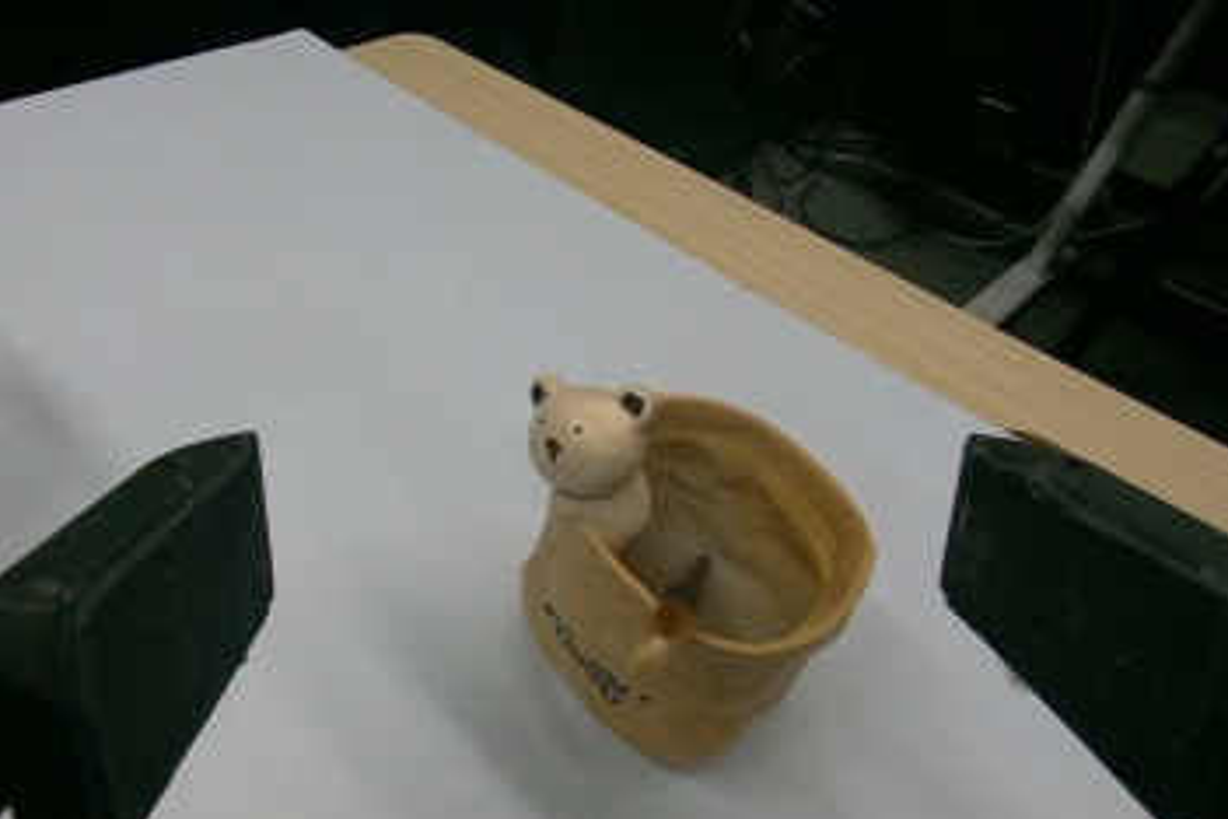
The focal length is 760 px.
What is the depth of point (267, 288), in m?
0.352
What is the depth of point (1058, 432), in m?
0.341
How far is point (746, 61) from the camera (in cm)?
160.1
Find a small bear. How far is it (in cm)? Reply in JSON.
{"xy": [586, 435], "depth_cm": 16.6}
